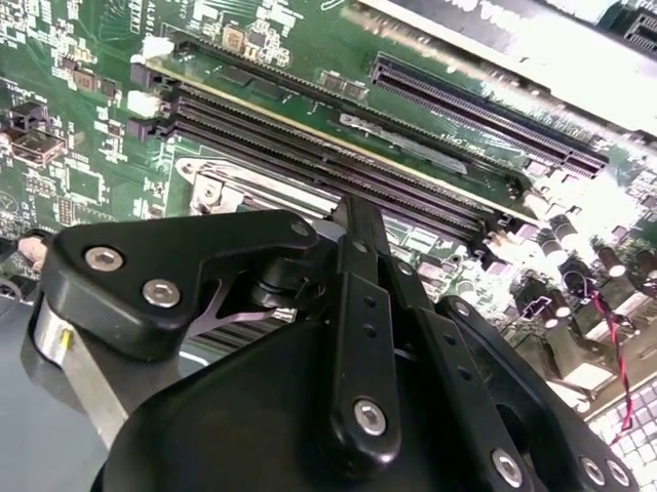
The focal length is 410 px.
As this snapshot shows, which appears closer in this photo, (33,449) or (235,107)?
(235,107)

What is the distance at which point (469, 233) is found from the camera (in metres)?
0.17

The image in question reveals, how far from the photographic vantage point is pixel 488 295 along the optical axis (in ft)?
0.65

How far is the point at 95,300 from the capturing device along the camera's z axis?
0.07 metres

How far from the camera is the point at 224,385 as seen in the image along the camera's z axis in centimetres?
6.4

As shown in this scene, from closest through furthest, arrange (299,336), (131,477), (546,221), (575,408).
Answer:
(131,477) < (299,336) < (546,221) < (575,408)

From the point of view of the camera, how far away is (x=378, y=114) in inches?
5.98

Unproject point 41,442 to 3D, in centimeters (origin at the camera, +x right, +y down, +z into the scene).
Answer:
(-13.1, 9.1, 18.4)

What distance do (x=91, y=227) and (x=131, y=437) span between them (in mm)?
41

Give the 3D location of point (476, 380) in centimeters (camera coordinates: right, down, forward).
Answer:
(3.0, 2.8, 8.2)

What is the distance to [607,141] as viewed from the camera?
148mm

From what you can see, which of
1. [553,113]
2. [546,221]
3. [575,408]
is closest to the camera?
[553,113]

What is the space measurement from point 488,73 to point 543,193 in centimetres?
5.5

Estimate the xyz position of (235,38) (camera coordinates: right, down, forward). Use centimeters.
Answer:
(-3.1, -7.1, 14.0)

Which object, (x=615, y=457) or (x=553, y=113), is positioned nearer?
(x=615, y=457)

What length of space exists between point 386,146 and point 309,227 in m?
0.04

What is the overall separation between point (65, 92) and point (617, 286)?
0.806 feet

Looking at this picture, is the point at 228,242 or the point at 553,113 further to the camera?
the point at 553,113

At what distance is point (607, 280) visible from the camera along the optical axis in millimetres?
182

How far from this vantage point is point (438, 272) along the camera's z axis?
0.602 ft

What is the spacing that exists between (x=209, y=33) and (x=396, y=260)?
102 mm

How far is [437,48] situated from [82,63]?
0.432ft

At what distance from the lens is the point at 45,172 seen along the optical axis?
18.6 centimetres
